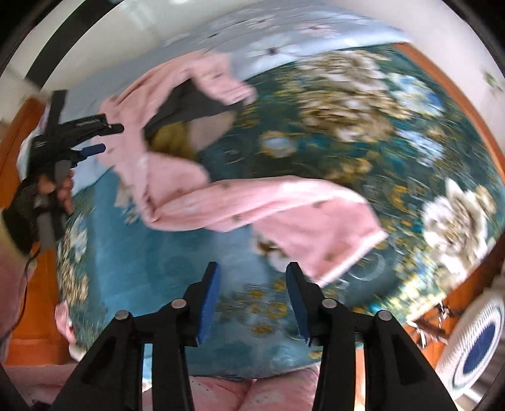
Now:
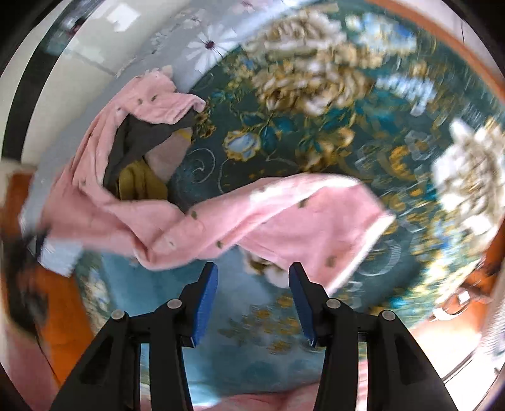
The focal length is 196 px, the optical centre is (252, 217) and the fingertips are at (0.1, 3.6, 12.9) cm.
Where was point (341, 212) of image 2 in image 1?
[346, 219]
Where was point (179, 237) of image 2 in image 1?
[201, 202]
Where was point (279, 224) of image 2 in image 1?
[294, 216]
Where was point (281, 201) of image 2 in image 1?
[302, 196]
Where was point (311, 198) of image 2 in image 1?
[326, 201]
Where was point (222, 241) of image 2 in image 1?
[240, 217]
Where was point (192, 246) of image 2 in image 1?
[208, 214]
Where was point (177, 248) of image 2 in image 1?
[193, 212]
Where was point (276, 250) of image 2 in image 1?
[286, 237]
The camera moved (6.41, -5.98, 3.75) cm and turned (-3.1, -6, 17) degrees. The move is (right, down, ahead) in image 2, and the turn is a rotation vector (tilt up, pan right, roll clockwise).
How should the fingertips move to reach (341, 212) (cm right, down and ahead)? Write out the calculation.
Same point in image 1: (346, 219)
Lens distortion: too large to triangulate
Estimated depth ~ 26.2 cm
Right of the camera ~ 12.8 cm
Down from the camera ~ -0.7 cm
From the fingertips = (right, down, depth) - fingertips = (12.8, -0.7, 26.2) - (0.1, 3.6, 12.9) = (12.7, -4.3, 13.3) cm
If I closed now, would that point be between the fingertips? no
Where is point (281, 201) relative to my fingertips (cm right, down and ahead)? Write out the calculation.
Same point in image 1: (302, 196)
Lens distortion: too large to triangulate
Estimated depth ~ 27.7 cm
Right of the camera = (x - centre x) * depth / focal length = (281 - 252) * 27.7 / 196 = 4.1 cm
Down from the camera = (y - centre y) * depth / focal length = (201 - 217) * 27.7 / 196 = -2.3 cm
From the fingertips = (right, down, depth) - fingertips = (4.1, -2.3, 27.7) - (0.1, 3.6, 12.9) = (4.0, -5.9, 14.8) cm
If I closed now, would that point be between the fingertips? no
